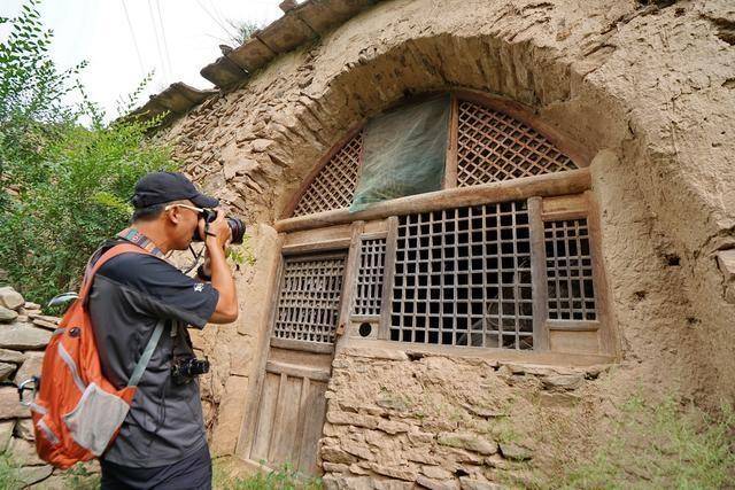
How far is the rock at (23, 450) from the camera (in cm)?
209.6
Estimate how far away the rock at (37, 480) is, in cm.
211.1
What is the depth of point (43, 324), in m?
2.378
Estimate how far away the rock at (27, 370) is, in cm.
221.1
